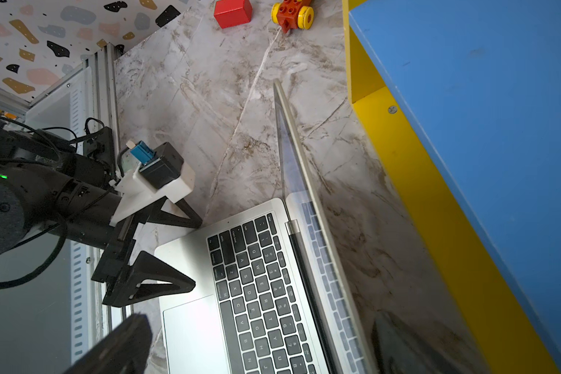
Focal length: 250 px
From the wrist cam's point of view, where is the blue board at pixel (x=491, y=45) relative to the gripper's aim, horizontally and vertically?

right: 140 mm and up: 91 mm

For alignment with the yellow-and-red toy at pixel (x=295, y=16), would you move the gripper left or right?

right

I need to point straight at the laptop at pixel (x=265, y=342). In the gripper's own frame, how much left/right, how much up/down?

right: 2 mm and down: 197 mm

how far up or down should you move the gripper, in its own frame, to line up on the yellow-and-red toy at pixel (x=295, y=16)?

up: 132 mm

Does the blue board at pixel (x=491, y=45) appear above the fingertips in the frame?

yes

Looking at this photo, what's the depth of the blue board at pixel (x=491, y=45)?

153 mm

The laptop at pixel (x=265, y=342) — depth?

290 mm

